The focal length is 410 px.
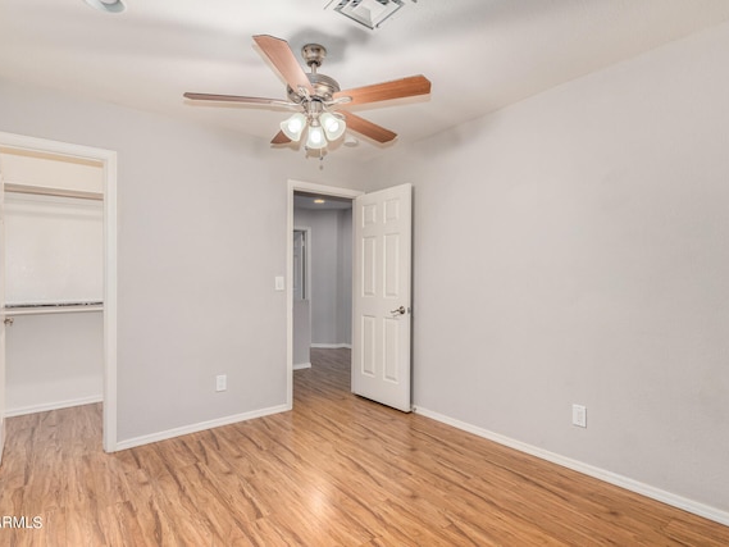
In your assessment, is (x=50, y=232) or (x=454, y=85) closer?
(x=454, y=85)

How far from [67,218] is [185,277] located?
1.58 meters

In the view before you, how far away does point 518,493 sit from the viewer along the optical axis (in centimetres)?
230

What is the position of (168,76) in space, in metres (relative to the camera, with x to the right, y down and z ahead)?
(-1.19, -1.20, 2.48)

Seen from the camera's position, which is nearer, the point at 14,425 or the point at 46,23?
the point at 46,23

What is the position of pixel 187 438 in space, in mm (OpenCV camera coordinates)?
(-1330, 1241, 3068)

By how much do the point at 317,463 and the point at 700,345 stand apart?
2275 mm

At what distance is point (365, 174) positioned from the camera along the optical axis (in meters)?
4.25

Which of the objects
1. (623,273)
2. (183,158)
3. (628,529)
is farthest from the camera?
(183,158)

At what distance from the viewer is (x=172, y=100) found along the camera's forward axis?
9.24 ft

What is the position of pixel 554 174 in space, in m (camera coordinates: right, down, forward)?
(1.24, -0.65, 2.69)

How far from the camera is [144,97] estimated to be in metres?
2.77

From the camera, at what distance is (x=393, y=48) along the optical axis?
2178 millimetres

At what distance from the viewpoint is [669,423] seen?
2.18 meters

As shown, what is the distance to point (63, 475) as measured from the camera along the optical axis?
97.9 inches

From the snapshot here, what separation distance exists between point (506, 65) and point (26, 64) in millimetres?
2781

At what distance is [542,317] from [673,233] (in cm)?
88

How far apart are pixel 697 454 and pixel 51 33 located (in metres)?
3.91

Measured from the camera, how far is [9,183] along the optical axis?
330cm

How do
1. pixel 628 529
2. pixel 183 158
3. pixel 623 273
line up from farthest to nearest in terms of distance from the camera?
pixel 183 158 → pixel 623 273 → pixel 628 529

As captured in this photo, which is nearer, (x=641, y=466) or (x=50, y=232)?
(x=641, y=466)

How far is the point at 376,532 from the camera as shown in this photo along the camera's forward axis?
1959mm

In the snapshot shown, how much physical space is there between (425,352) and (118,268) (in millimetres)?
2499
